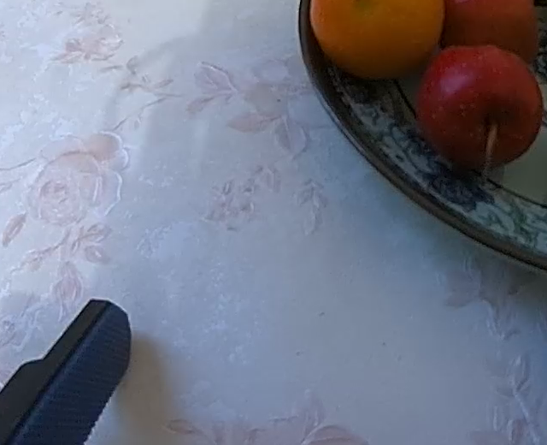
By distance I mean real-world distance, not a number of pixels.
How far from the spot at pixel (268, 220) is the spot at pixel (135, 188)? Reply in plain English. That's roughly 4.0 cm.
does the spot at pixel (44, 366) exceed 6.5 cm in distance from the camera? yep
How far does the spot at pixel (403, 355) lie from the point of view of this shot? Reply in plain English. Estimated at 11.1 cm.
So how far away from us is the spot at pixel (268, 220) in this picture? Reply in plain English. About 13.3 cm from the camera.
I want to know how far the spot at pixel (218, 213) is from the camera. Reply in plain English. Approximately 13.5 cm.
